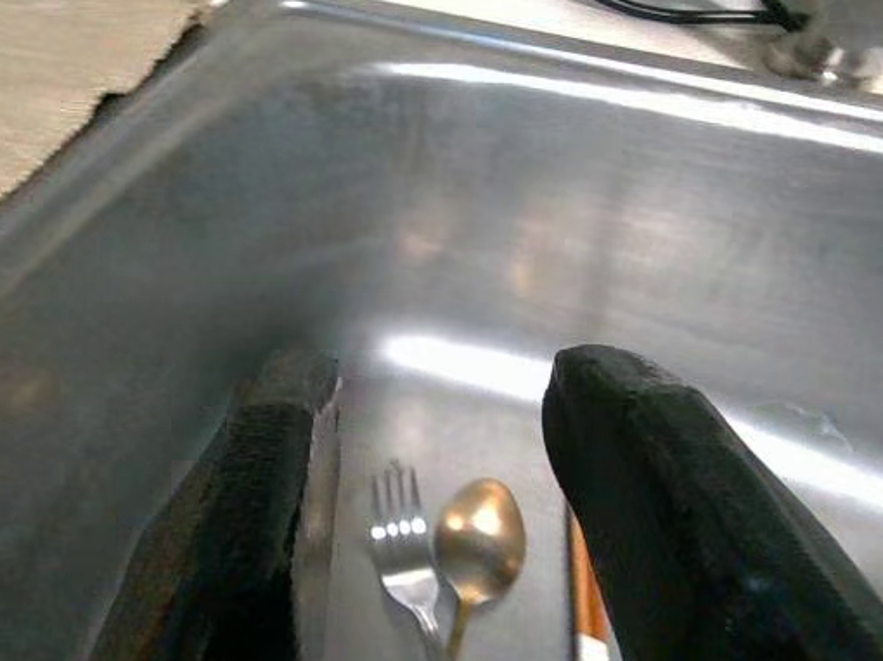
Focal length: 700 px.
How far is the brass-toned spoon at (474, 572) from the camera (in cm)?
32.7
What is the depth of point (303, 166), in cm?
28.9
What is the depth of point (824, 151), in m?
0.270
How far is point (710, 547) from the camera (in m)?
0.060
